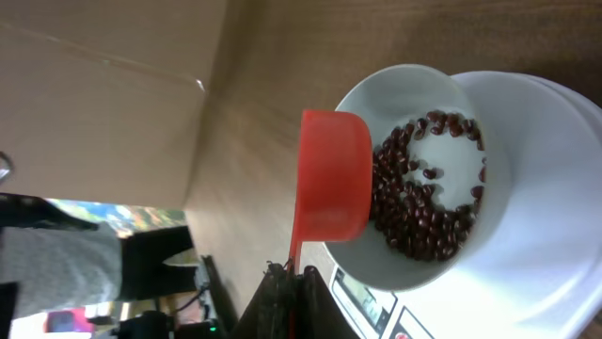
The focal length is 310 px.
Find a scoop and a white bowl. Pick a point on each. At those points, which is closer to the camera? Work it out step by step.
Scoop: at (335, 144), depth ≈ 12.7 cm
White bowl: at (408, 89), depth ≈ 17.8 cm
Depths: 12.7 < 17.8
Closer to the camera: scoop
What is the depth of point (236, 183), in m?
0.592
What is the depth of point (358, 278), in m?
0.168
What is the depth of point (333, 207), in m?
0.124
